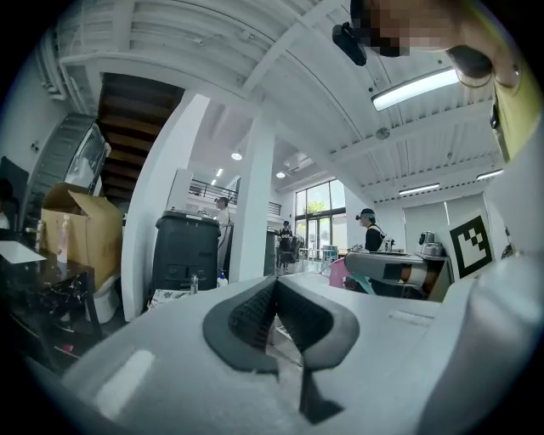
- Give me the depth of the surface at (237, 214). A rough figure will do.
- 43 inches.
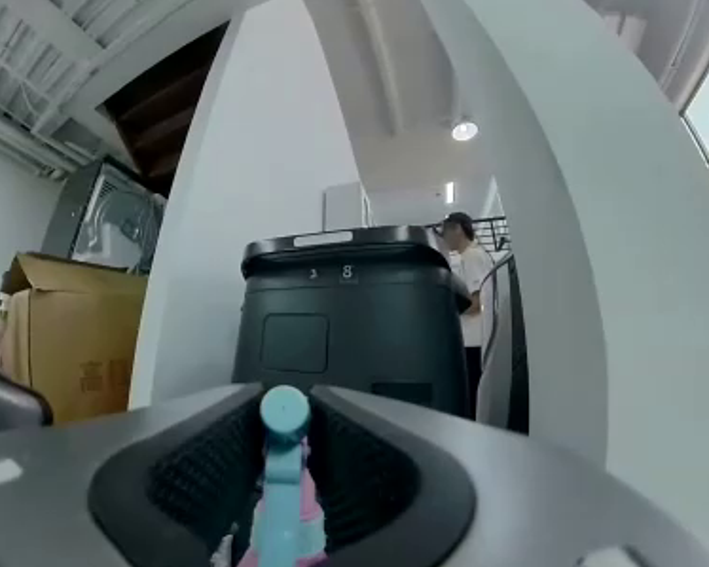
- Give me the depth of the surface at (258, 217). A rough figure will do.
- 41 inches.
